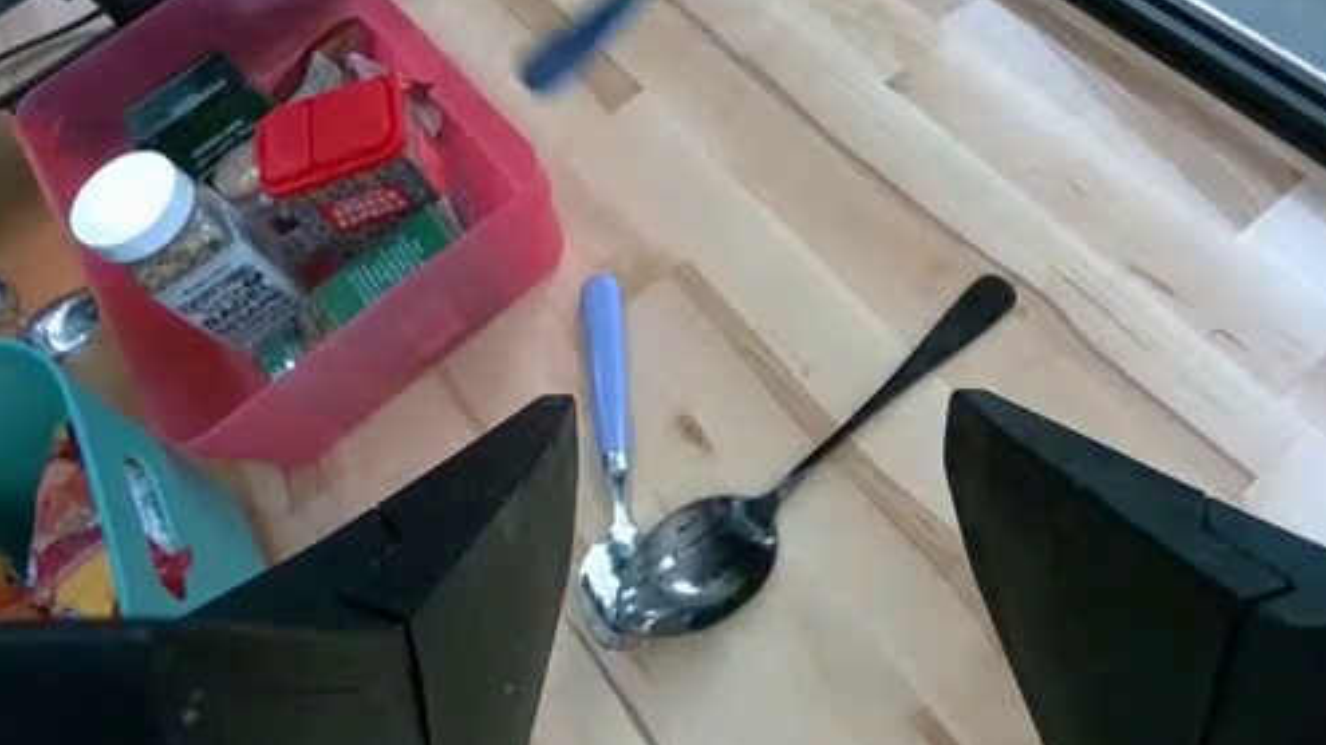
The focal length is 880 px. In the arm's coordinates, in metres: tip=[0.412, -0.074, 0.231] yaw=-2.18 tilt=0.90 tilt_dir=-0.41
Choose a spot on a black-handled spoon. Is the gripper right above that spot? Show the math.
Black-handled spoon: pixel (764, 507)
Spot straight below the gripper: (892, 666)
Offset right in the picture ≈ -0.043 m
Offset up in the picture ≈ 0.059 m
Picture right, in the arm's axes = (cos(yaw), sin(yaw)) = (cos(-2.18), sin(-2.18)) = (-0.572, -0.820)
Picture up, in the arm's axes = (-sin(yaw), cos(yaw)) = (0.820, -0.572)
Move = offset right × picture right + offset up × picture up = -0.043 × (-0.572, -0.820) + 0.059 × (0.820, -0.572) = (0.073, 0.002) m
New position = tip + move = (0.412, -0.074) + (0.073, 0.002) = (0.485, -0.072) m
Length of the move = √(0.073² + 0.002²) = 0.073 m
Lined up (within 0.02 m)? 0.073 ≥ 0.02, so no
